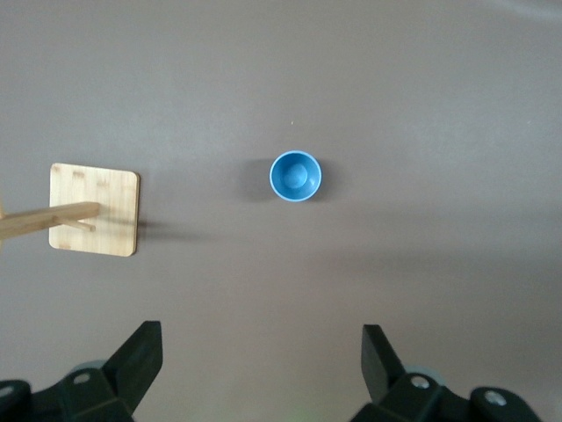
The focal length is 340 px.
<question>Give a pixel on the cup, and its distance along the optical axis in centimeters.</question>
<answer><295, 176>, 62 cm</answer>
<question>Depth to the wooden rack, please. A rough figure will do.</question>
<answer>roughly 61 cm</answer>
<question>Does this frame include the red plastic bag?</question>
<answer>no</answer>
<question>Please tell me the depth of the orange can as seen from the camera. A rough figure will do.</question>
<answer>can't see any orange can</answer>
